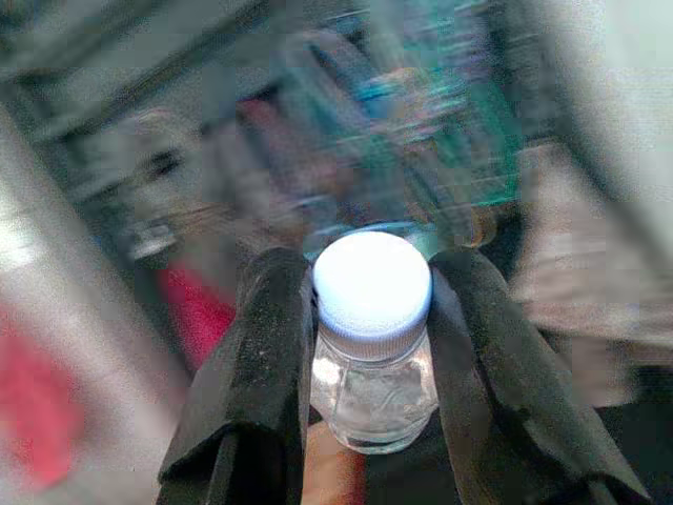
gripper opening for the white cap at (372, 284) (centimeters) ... 2.4
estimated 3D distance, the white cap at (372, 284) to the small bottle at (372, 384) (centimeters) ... 3.2
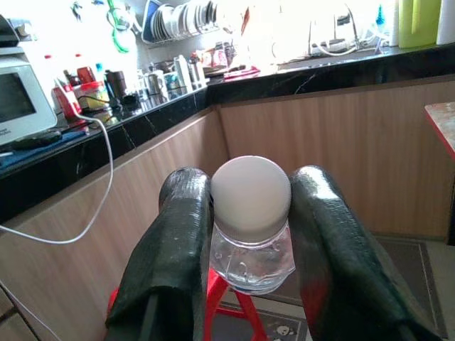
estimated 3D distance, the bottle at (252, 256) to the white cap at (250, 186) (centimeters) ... 3.2
